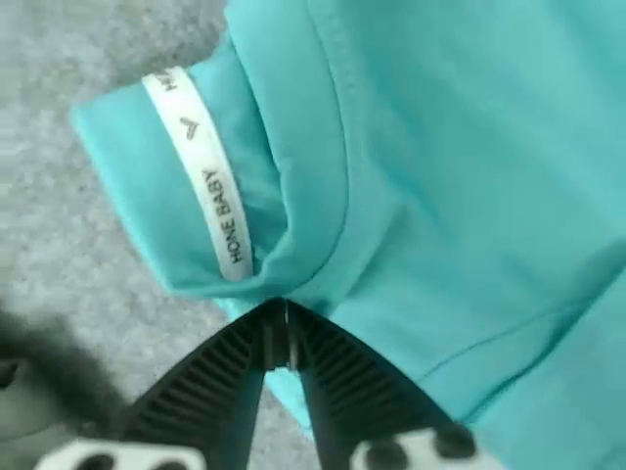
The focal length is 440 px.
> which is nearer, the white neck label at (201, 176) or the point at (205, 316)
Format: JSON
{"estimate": "white neck label at (201, 176)"}
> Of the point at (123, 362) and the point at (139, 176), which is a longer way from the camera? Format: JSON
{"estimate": "point at (123, 362)"}
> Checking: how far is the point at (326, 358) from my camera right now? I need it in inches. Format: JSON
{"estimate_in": 4.1}
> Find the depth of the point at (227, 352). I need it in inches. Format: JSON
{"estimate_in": 4.1}
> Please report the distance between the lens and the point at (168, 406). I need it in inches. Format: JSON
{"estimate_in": 3.4}
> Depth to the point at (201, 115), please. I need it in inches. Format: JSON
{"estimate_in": 4.1}
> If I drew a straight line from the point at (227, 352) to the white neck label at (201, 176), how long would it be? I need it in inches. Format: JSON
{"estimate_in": 1.7}
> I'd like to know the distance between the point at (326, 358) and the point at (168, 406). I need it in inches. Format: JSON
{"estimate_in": 1.4}
